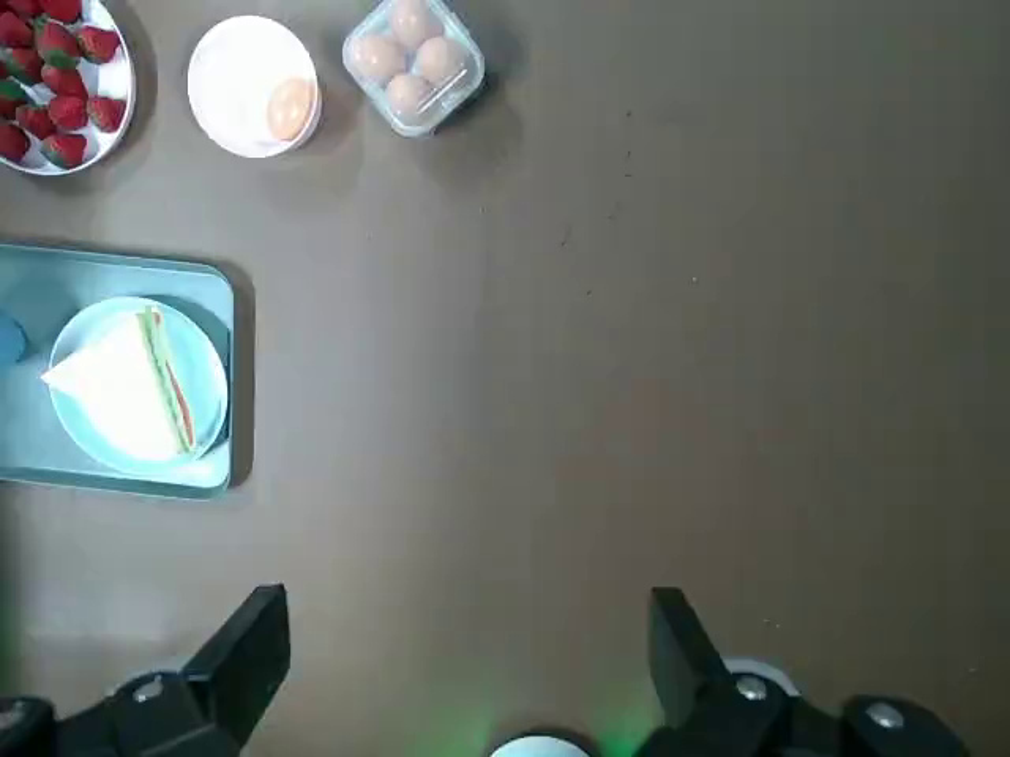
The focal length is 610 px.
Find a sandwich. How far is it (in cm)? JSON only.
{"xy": [120, 379], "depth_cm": 58.1}
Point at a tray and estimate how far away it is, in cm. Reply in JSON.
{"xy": [48, 284], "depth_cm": 62.4}
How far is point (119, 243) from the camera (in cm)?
61.7
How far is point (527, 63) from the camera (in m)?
0.570
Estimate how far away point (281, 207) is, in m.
0.604
